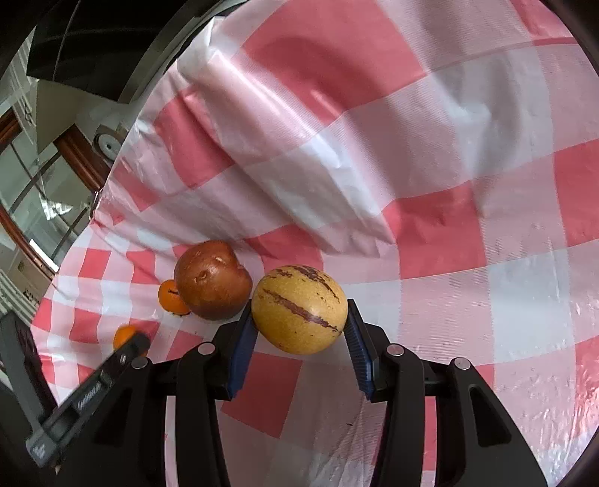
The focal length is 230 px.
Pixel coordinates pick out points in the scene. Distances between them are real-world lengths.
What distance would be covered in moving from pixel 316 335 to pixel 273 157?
0.082 meters

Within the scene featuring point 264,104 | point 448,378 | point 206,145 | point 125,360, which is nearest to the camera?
point 448,378

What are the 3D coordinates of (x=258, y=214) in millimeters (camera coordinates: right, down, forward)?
(-28, -23, 152)

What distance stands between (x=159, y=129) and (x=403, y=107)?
0.134 m

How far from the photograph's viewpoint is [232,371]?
0.067 meters

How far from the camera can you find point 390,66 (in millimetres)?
62

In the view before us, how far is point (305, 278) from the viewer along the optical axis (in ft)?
0.334

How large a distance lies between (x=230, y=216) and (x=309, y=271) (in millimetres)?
82

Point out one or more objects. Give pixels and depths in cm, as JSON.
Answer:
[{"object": "brown fruit", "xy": [212, 279], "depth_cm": 16.2}, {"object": "striped yellow fruit", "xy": [298, 309], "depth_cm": 9.3}]

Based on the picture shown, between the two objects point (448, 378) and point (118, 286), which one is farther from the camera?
point (118, 286)

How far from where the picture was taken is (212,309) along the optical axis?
0.168 meters

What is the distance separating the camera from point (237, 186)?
0.434 ft

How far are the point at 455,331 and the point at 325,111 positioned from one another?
12.6 centimetres

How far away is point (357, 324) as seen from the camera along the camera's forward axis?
0.308 ft

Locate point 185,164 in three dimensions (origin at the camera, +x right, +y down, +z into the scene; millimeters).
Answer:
(-72, -53, 125)

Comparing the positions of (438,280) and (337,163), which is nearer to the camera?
(337,163)

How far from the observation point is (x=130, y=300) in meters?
0.257

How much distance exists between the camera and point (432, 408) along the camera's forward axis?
0.085 metres
